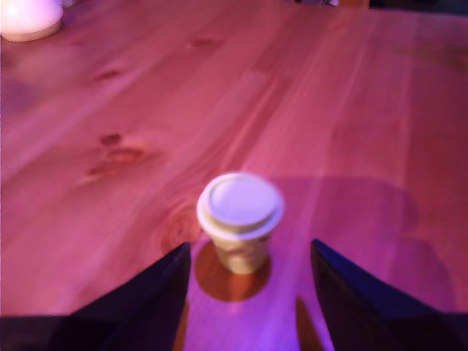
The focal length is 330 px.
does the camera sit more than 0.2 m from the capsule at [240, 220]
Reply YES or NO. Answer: NO
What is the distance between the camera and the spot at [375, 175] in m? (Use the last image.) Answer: Around 0.200 m
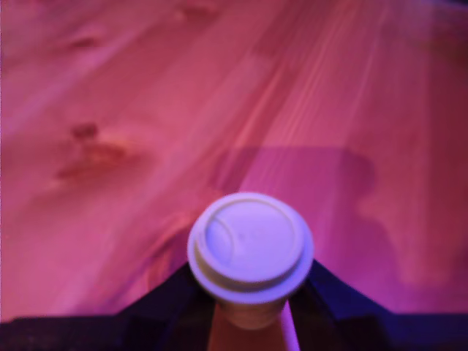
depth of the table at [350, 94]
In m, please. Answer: Around 0.257 m
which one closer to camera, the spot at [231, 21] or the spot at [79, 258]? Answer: The spot at [79, 258]
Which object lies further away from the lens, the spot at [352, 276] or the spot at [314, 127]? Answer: The spot at [314, 127]
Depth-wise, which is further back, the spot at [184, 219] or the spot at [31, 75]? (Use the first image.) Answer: The spot at [31, 75]
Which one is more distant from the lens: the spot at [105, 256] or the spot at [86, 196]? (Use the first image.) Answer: The spot at [86, 196]
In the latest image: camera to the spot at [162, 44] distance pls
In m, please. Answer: Around 0.293 m
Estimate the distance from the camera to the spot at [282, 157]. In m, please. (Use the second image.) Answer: Around 0.209 m
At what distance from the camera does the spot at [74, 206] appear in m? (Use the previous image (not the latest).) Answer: Around 0.193 m
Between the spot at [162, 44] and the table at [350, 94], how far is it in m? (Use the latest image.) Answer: Around 0.166 m
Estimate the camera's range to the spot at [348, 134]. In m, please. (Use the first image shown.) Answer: Around 0.231 m
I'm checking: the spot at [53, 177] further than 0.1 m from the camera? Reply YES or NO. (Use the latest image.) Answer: YES
